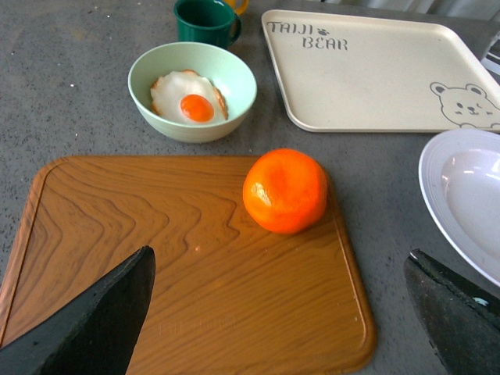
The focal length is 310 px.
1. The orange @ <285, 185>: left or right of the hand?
right
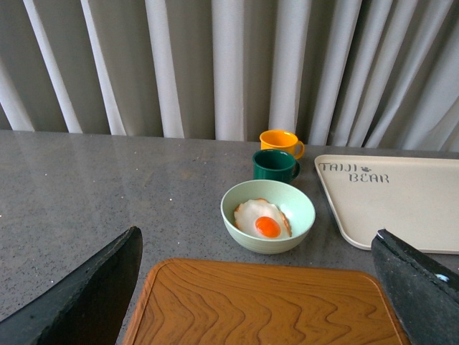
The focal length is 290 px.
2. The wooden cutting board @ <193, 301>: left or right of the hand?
left
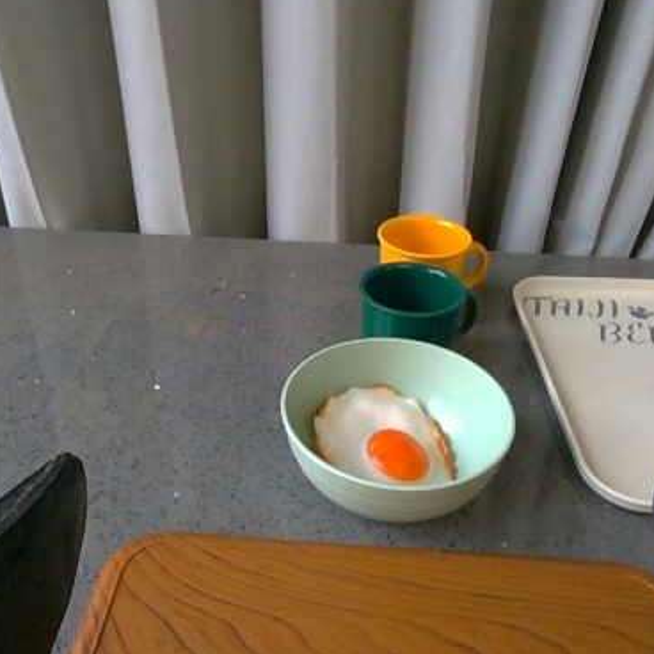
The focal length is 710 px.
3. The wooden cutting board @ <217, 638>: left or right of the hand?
left
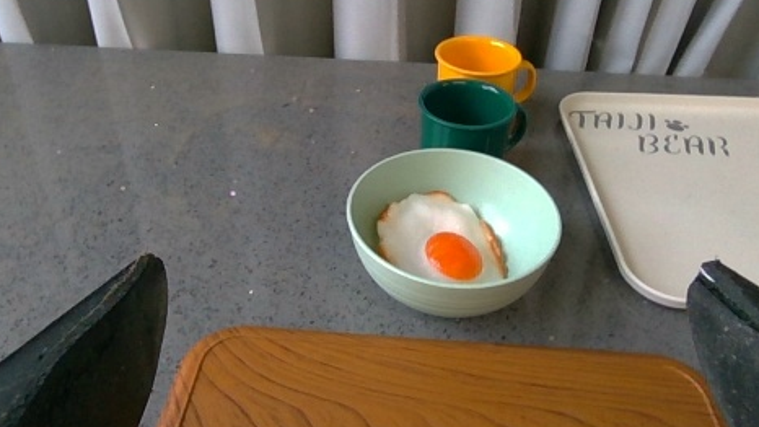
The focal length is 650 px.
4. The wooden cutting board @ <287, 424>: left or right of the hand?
left
